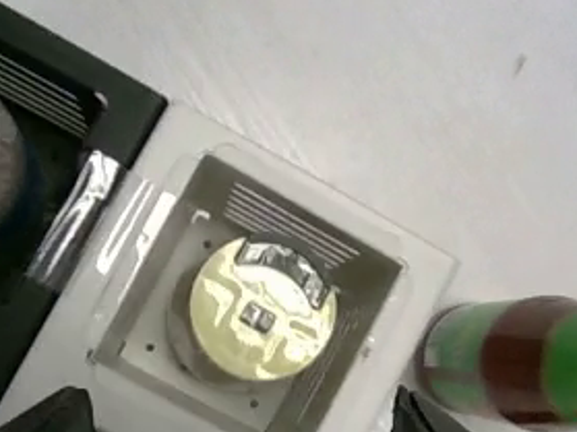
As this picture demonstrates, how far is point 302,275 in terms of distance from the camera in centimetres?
25.7

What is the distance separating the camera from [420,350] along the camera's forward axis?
39.1 centimetres

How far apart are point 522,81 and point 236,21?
0.480 ft

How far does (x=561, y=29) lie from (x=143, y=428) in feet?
1.002

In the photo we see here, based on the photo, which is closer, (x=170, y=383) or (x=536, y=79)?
(x=170, y=383)

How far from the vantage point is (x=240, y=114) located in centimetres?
39.9

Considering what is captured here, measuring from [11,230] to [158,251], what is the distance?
0.158ft

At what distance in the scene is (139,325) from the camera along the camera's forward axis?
10.32 inches

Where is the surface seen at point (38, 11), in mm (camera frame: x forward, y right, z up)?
(393, -118, 95)

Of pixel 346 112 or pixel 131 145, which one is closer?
pixel 131 145

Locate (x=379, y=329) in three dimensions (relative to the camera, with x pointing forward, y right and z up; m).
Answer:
(0.259, 0.029, -0.037)

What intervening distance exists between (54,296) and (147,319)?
0.101 feet

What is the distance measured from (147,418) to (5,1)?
0.775 ft

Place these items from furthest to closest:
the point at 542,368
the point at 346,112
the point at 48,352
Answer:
the point at 346,112
the point at 542,368
the point at 48,352

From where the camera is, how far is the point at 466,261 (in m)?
0.404

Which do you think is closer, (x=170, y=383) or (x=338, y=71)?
(x=170, y=383)

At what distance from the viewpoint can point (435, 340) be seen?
36.7 centimetres

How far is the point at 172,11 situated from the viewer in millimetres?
402

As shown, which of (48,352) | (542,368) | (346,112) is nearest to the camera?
(48,352)

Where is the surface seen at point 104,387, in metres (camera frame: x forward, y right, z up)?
(0.246, -0.057, -0.053)

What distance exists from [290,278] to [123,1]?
0.204 metres

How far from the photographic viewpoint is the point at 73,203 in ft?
0.830

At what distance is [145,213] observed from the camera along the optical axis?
10.08 inches
